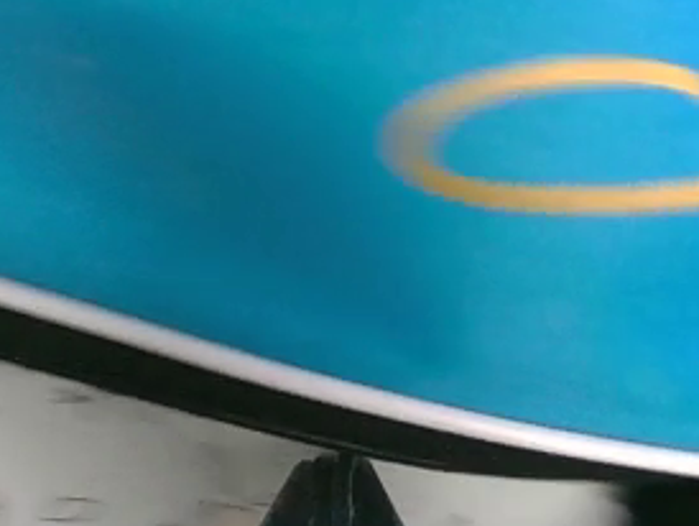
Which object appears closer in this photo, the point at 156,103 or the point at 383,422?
the point at 156,103

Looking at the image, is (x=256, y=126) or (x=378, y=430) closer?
(x=256, y=126)

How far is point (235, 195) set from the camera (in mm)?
114

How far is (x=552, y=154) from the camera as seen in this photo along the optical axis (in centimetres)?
11.1

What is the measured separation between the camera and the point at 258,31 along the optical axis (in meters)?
0.108

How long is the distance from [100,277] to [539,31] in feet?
0.184

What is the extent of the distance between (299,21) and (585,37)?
3.0 centimetres

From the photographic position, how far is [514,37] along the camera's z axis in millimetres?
107

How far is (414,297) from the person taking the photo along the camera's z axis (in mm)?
116

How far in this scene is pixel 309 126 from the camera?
0.111 m

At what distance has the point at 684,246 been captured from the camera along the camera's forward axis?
0.113 metres

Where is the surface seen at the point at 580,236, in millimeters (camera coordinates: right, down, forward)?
(26, -3, 113)

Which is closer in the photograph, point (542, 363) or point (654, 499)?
point (542, 363)

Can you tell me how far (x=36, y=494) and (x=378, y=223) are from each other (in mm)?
74

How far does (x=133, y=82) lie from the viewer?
110mm

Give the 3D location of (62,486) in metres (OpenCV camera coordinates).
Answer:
(-0.043, 0.034, 0.149)

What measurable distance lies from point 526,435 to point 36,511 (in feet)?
0.255

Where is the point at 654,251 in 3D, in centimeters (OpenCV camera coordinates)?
(3.4, -0.1, 11.4)

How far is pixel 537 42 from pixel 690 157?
0.021 meters

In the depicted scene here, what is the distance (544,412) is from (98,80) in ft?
0.209

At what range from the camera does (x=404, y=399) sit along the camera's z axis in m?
0.121
